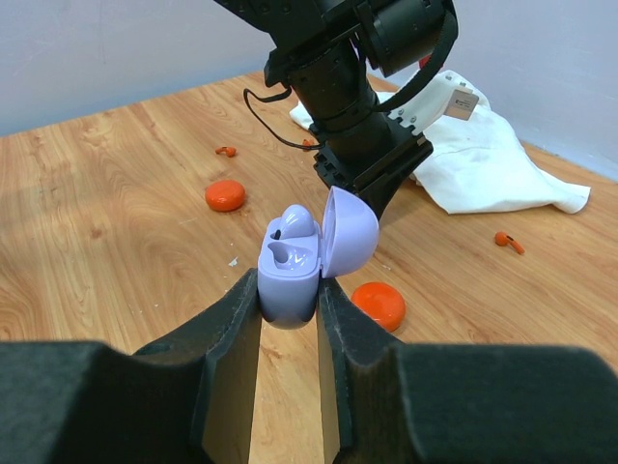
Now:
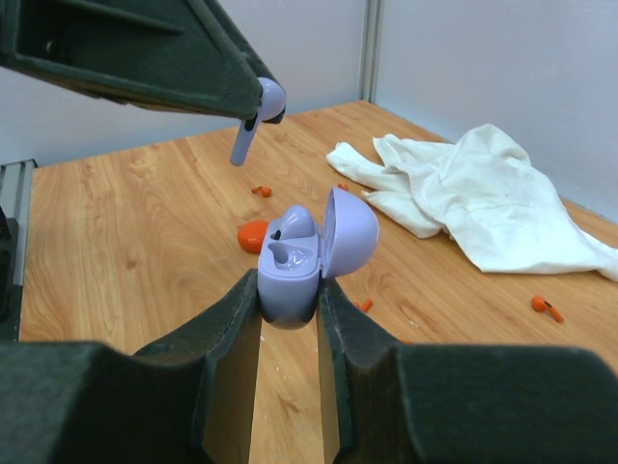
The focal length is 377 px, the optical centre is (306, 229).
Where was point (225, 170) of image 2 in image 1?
[186, 133]
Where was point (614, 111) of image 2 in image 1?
[566, 50]
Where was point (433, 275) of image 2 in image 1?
[402, 221]
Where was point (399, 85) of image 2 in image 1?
hidden
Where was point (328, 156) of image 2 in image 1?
[292, 112]
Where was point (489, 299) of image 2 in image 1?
[456, 238]
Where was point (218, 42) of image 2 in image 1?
moved
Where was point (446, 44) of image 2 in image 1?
out of view
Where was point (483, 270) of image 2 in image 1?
[449, 212]
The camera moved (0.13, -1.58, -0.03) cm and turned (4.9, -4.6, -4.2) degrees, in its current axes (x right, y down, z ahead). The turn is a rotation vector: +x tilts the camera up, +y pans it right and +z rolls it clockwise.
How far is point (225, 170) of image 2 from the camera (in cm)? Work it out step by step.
Same point in image 1: (186, 133)
Lens distortion: small
Without the rotation = (186, 133) rotated by (-4.9, 4.6, 4.2) degrees = (226, 161)
Shift in y = 161 - 170 = -9 px, too small to triangulate
Estimated depth ~ 63.8 cm
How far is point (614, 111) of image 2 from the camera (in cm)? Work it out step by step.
Same point in image 1: (566, 50)
Lens distortion: small
Without the rotation = (566, 50) rotated by (-4.9, 4.6, 4.2) degrees = (615, 99)
Shift in y = 99 - 111 = -12 px
Pixels from centre = 99 - 229 = -130 px
Depth = (focal length * move down - pixels from centre * move ahead) / shift = (377 * (-1.58) - (-130) * (-0.03)) / (-12) = (-595.66 - 3.9) / (-12) = -599.56 / (-12) = 50.0 cm
